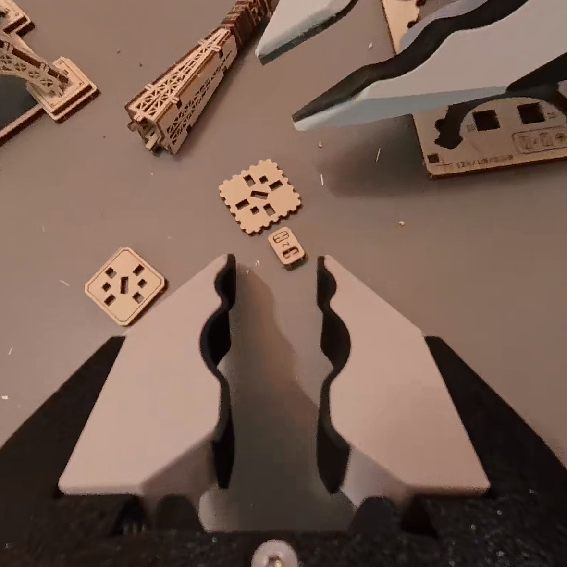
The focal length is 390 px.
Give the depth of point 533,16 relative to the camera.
Approximately 10.9 cm

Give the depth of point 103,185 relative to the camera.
Approximately 17.3 cm

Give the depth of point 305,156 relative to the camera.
Approximately 17.2 cm

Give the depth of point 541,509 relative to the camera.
Approximately 5.9 cm

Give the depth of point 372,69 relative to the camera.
Approximately 12.0 cm

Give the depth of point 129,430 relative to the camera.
Approximately 7.0 cm

